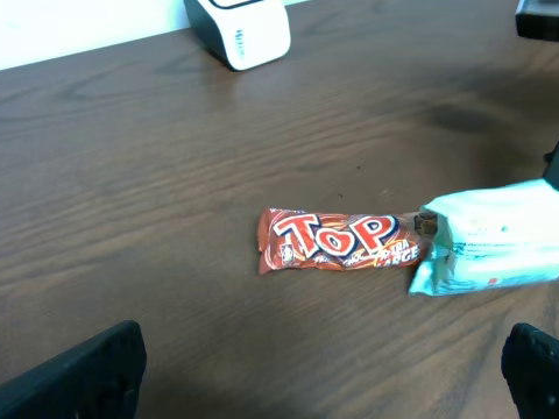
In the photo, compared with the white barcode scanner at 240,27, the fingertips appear lower.
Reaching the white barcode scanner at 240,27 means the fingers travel 3.5 in to the left, 2.8 in up and 15.2 in forward.
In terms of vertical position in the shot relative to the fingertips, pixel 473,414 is further down.
